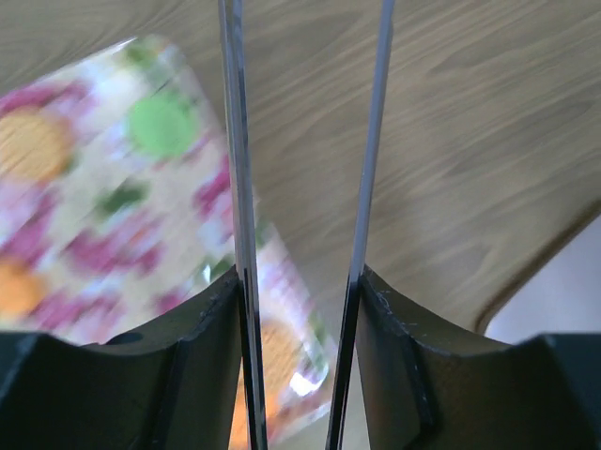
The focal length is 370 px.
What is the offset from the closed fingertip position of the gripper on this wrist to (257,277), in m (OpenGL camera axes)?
(-0.032, -0.019, -0.122)

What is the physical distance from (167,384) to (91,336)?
23.7 centimetres

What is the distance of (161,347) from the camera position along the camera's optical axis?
0.217 feet

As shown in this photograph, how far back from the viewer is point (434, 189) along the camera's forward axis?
29.3cm

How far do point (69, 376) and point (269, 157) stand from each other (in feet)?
0.791

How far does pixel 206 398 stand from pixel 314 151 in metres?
0.217

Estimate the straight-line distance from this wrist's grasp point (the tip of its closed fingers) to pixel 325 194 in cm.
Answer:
13.9

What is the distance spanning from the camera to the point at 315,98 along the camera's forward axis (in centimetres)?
27.6

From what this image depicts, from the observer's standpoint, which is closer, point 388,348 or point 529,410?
point 529,410

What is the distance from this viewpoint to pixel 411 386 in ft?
0.228

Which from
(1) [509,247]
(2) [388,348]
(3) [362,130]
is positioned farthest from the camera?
(1) [509,247]

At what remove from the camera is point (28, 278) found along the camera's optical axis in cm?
24.6

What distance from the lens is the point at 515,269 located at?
1.011 feet

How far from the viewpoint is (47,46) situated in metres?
0.248

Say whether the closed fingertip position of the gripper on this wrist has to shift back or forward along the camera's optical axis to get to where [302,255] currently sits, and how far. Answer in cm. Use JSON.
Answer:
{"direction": "forward", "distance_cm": 13.1}

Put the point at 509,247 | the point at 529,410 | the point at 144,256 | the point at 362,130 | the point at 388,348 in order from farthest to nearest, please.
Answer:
1. the point at 509,247
2. the point at 362,130
3. the point at 144,256
4. the point at 388,348
5. the point at 529,410

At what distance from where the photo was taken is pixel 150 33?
256 mm

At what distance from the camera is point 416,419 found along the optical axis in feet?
0.221

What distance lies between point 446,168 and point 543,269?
12.3 cm

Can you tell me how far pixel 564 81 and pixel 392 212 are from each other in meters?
0.187

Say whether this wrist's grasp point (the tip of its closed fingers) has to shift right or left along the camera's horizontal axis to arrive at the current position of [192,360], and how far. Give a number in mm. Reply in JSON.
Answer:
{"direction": "left", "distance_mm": 21}

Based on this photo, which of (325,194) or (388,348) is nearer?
(388,348)

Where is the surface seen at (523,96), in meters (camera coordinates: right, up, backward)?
(0.182, 0.109, -0.300)

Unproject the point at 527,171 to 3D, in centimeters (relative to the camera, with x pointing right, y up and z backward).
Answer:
(18.7, 4.8, -30.5)

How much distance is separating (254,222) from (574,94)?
11.39 inches

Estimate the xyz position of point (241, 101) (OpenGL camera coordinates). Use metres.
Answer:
(-0.045, 0.093, -0.268)

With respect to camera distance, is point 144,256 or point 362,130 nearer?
point 144,256
